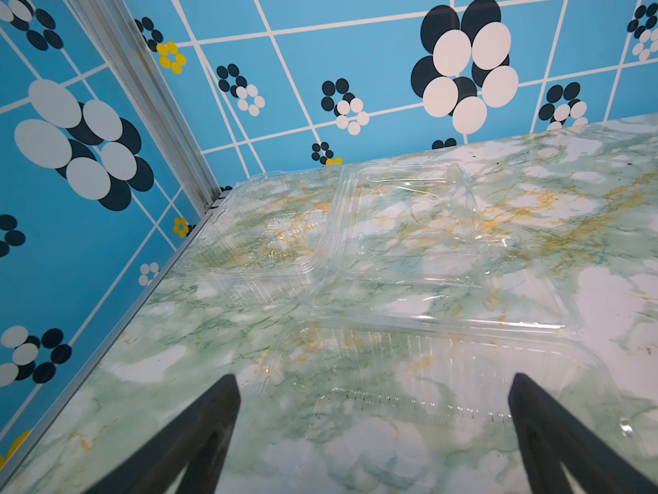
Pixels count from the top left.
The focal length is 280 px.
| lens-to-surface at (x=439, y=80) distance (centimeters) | 40 |
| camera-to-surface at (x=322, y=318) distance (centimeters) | 25 |
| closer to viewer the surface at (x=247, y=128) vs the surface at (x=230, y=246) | surface at (x=230, y=246) |
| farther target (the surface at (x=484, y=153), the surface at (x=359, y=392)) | surface at (x=484, y=153) |
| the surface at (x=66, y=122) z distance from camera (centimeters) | 36 |
